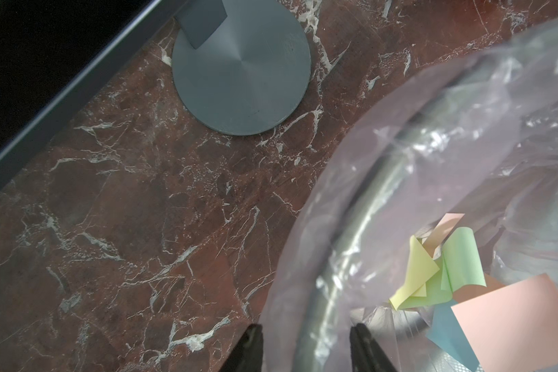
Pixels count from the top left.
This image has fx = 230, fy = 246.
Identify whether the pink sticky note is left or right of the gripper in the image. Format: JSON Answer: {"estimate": "right"}
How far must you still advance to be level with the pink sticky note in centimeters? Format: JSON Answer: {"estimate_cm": 5.2}
